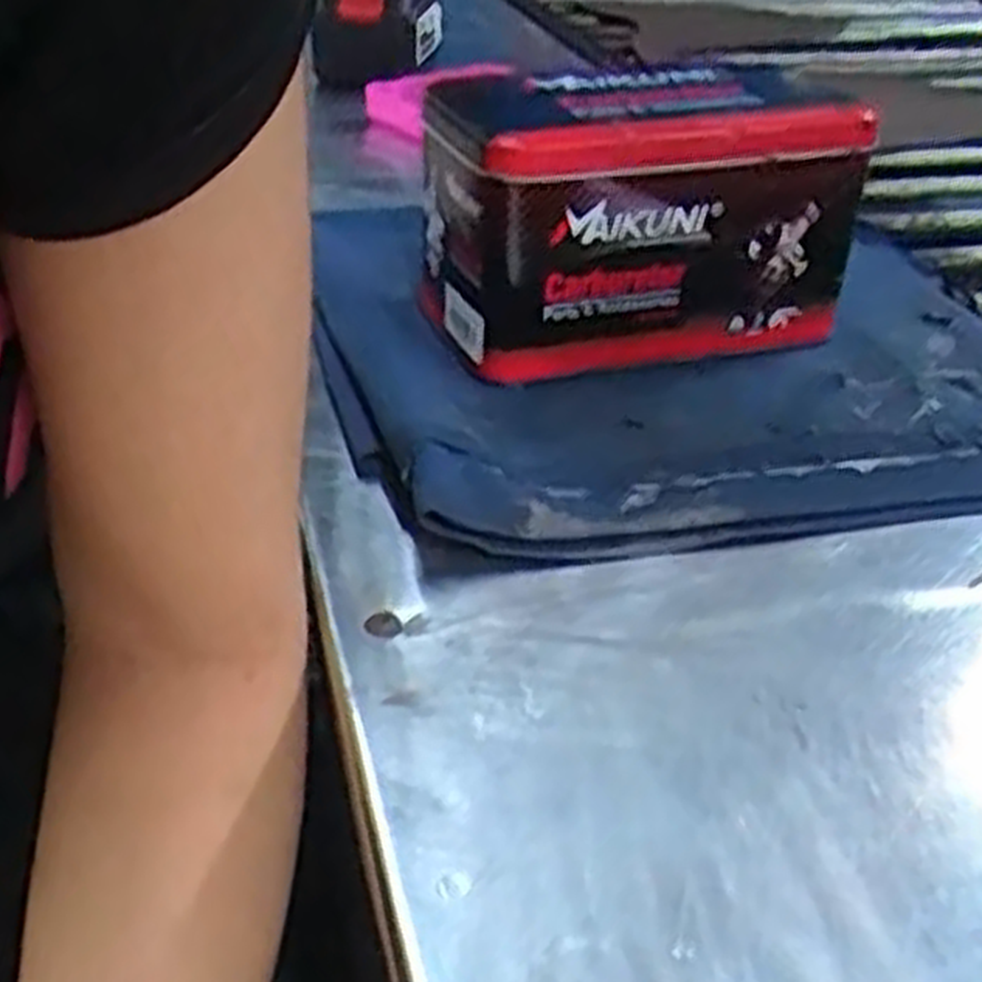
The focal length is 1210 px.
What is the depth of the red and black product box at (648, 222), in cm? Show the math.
Edge pixels: (425, 233), (857, 208)
True span ≈ 17.5 cm
Span in the image = sqrt((857 - 425)^2 + (233 - 208)^2) = 433 px
Distance from the camera = focal length * true span / span in the image = 1210 * 17.5 / 433 = 48.9 cm
